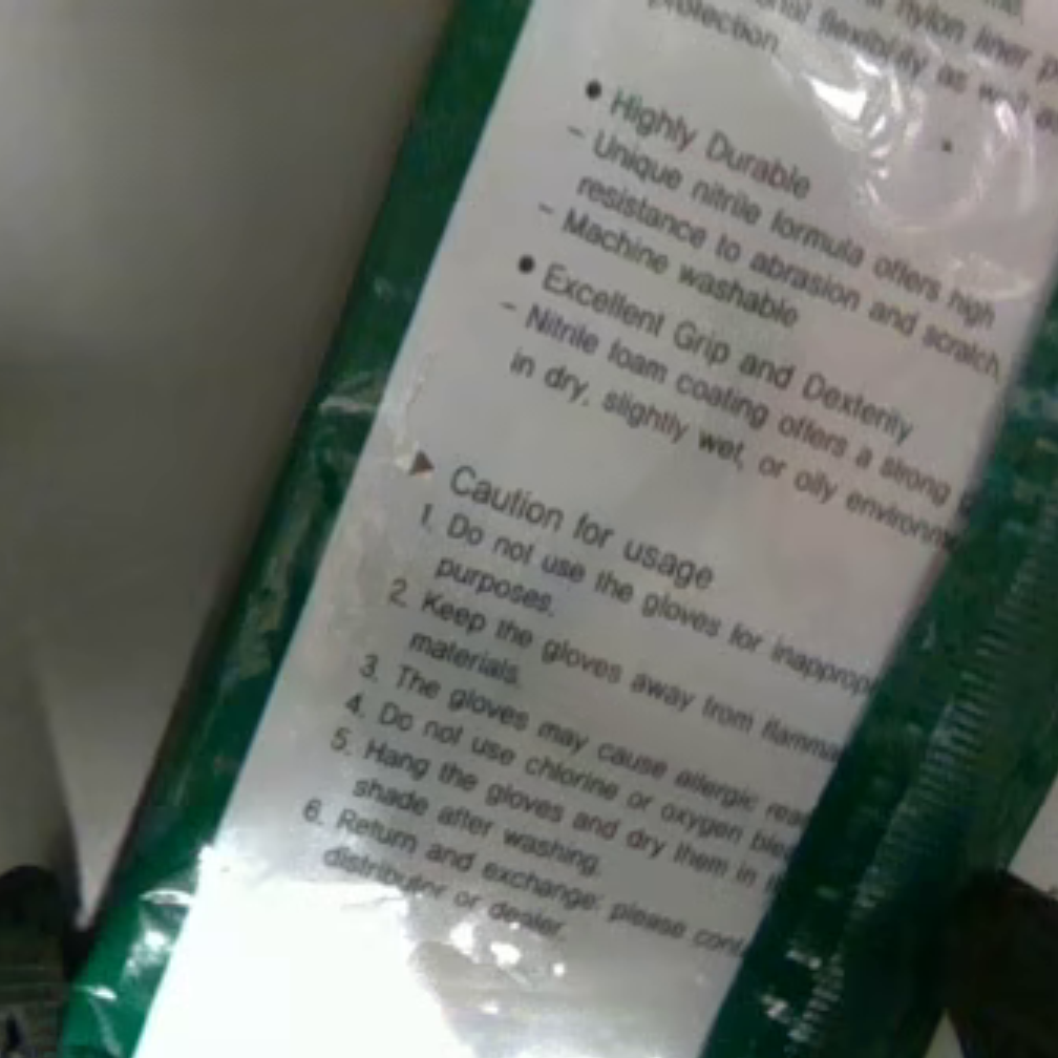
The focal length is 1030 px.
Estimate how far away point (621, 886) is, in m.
0.096
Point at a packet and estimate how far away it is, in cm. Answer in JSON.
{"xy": [738, 203], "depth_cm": 8.9}
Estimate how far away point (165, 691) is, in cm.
9.5
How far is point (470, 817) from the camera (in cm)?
9.5
